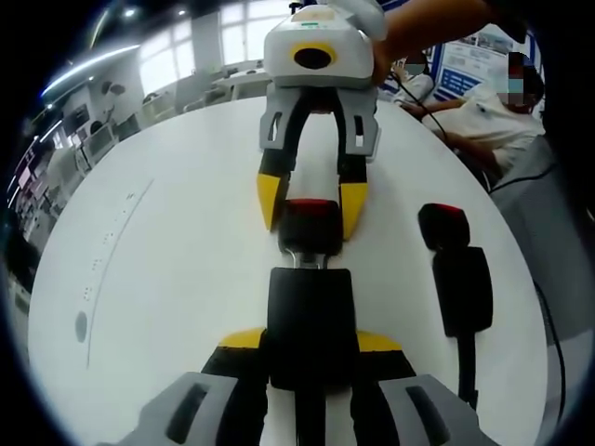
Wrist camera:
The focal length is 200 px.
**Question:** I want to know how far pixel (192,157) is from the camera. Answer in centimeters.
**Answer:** 27.4 centimeters.

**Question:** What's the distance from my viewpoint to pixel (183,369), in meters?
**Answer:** I'd estimate 0.103 meters.

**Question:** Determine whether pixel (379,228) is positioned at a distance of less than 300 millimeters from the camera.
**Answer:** yep

